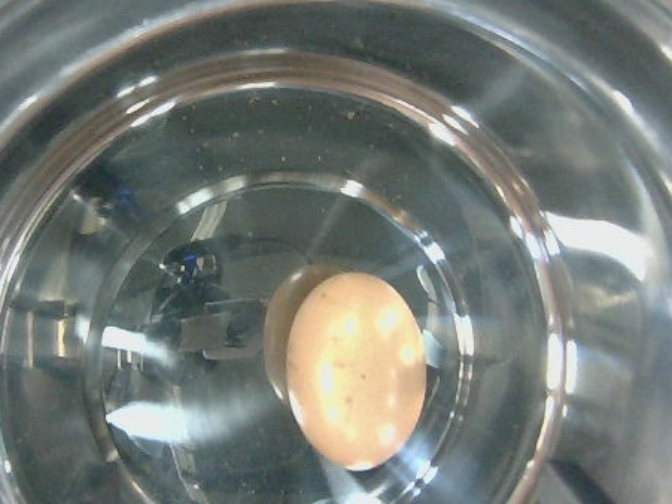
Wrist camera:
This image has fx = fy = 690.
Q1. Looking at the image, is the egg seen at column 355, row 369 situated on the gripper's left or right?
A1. Easy: right.

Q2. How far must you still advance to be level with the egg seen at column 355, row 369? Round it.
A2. Roughly 5cm ahead of the tips.

